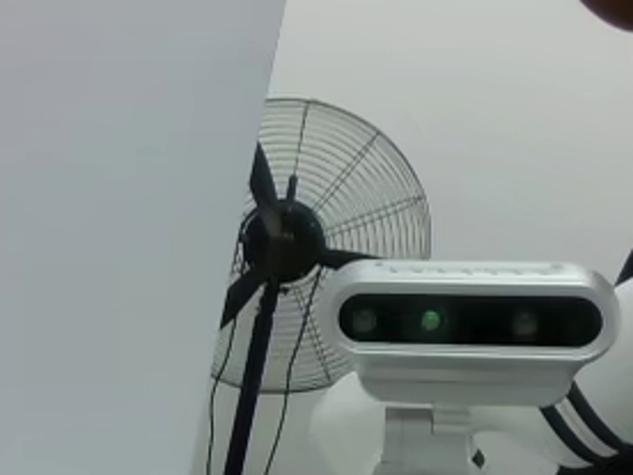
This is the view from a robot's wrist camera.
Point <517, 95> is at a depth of 2.37 meters.
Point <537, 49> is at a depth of 2.37 meters.
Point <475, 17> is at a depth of 2.36 meters.
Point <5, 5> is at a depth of 0.82 meters.
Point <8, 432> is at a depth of 0.83 meters.
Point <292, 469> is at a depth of 2.47 meters.
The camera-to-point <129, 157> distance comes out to 0.82 meters.
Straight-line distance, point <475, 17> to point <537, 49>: 0.11 meters.
